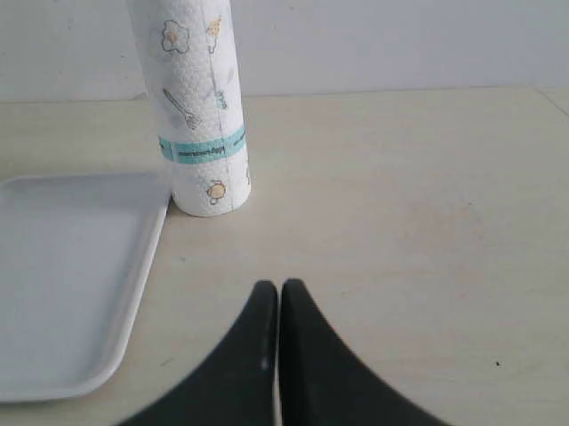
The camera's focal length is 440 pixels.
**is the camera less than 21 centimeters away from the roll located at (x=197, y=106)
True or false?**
False

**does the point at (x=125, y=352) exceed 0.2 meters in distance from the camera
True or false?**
True

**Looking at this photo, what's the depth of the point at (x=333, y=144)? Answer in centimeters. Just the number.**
52.7

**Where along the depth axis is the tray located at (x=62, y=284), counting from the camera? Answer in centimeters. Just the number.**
35.8

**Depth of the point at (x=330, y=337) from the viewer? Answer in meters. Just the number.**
0.087

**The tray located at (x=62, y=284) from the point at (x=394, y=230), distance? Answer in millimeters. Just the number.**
284

